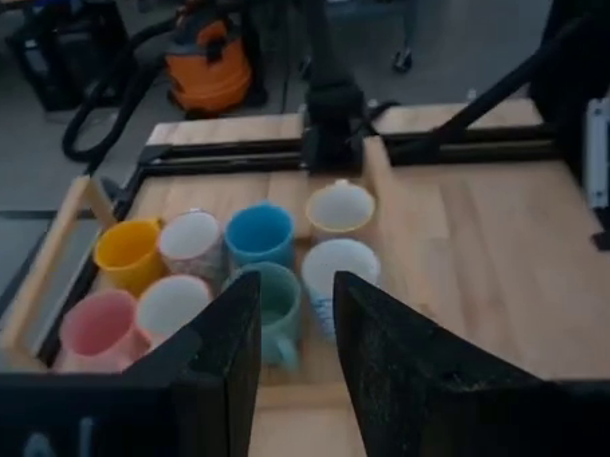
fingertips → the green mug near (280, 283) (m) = 0.387
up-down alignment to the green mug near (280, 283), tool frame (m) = down: 0.180
